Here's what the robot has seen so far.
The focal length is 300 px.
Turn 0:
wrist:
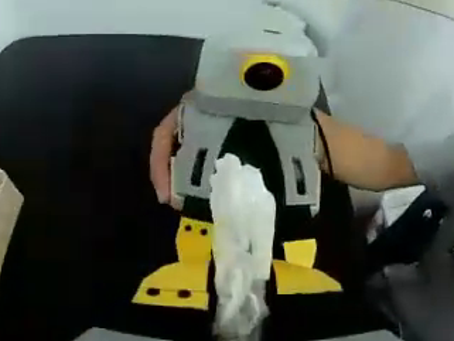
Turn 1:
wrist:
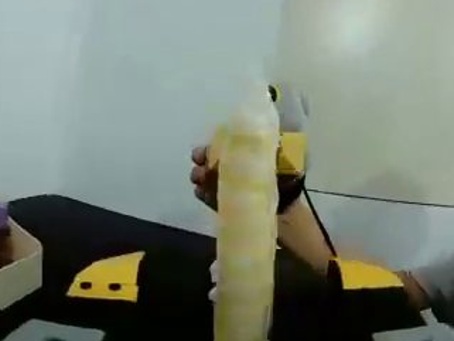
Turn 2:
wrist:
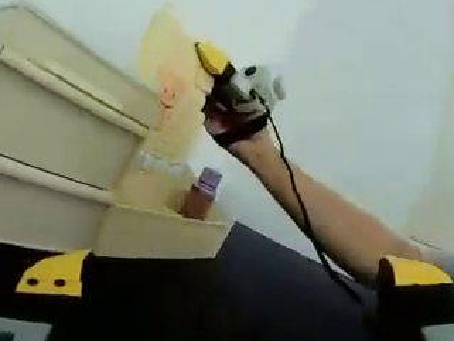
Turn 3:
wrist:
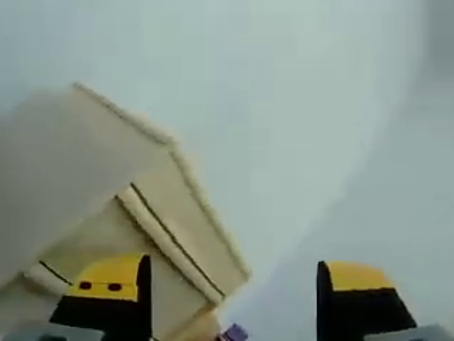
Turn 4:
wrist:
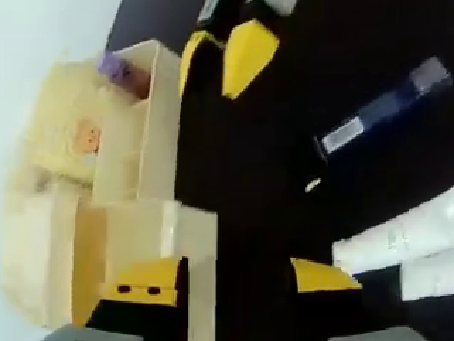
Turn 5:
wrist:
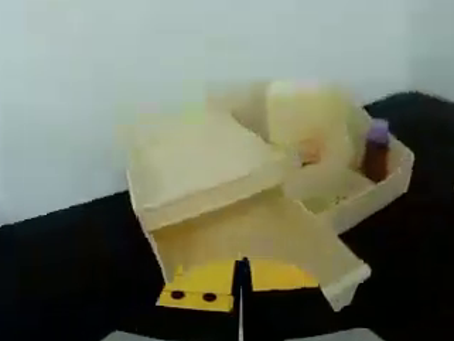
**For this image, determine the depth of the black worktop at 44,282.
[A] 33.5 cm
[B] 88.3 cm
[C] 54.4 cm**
A

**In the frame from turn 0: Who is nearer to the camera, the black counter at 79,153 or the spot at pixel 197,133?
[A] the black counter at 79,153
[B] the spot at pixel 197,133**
B

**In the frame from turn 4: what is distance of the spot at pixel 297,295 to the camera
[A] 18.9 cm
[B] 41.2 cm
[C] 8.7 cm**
C

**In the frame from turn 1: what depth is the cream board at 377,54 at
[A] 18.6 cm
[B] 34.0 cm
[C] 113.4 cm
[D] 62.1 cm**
D

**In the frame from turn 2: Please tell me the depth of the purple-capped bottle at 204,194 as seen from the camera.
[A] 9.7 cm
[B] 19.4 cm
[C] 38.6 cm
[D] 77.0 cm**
C

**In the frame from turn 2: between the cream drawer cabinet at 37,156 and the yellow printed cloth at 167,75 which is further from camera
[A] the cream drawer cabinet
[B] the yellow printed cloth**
B

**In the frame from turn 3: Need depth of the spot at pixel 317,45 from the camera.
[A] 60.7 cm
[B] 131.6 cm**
A

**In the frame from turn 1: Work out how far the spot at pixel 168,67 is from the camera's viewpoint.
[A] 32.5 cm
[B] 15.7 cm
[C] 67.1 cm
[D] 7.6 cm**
C

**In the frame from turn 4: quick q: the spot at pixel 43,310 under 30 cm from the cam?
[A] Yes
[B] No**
A

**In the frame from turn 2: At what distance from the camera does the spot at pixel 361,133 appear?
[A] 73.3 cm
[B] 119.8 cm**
A

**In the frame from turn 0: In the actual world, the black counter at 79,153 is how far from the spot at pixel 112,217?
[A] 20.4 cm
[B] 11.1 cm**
B

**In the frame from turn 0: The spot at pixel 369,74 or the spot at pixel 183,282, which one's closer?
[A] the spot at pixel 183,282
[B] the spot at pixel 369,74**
A

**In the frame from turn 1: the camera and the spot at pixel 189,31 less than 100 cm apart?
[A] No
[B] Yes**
B

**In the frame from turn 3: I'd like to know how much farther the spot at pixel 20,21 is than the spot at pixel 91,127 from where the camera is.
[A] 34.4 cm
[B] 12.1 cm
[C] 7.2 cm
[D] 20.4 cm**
C

